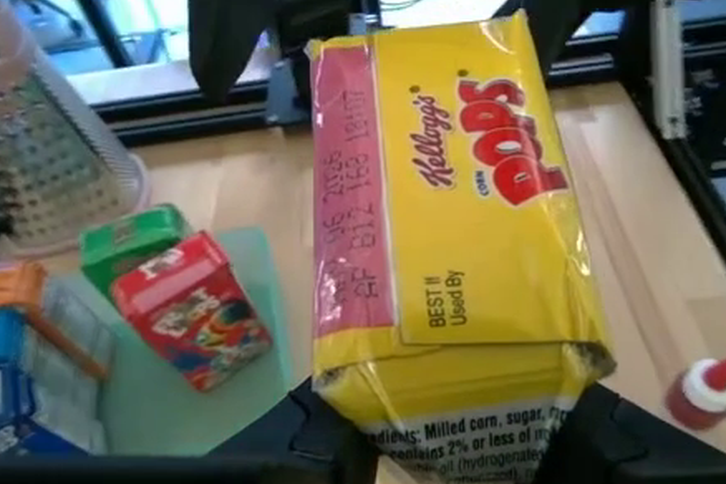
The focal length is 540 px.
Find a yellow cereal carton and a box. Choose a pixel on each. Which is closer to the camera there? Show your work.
Yellow cereal carton: pixel (463, 347), depth ≈ 6.8 cm
Box: pixel (183, 302), depth ≈ 36.3 cm
Depths: 6.8 < 36.3
Closer: yellow cereal carton
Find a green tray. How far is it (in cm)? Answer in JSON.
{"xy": [164, 418], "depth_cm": 43.3}
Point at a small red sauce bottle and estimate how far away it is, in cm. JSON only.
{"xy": [705, 388], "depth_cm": 30.7}
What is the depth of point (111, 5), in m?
2.458
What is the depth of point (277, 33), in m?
0.522
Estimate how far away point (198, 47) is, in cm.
11.4
